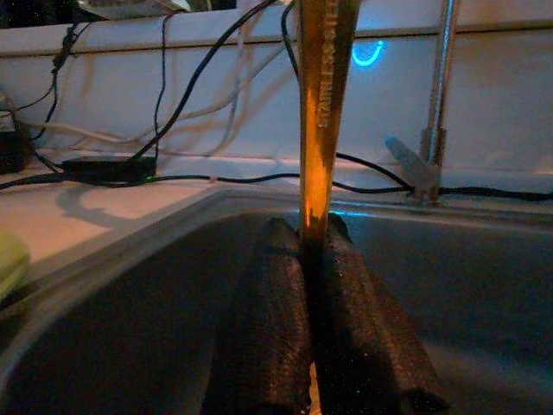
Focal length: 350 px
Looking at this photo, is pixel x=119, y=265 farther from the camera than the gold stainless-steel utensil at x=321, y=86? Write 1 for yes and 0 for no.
1

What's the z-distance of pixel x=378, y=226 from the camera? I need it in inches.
15.5 inches.

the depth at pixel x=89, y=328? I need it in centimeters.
22.7 centimeters.

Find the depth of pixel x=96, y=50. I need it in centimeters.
53.5 centimeters.

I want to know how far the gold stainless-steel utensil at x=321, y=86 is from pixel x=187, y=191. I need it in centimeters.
42.5 centimeters.

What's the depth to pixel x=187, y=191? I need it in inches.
18.5 inches.

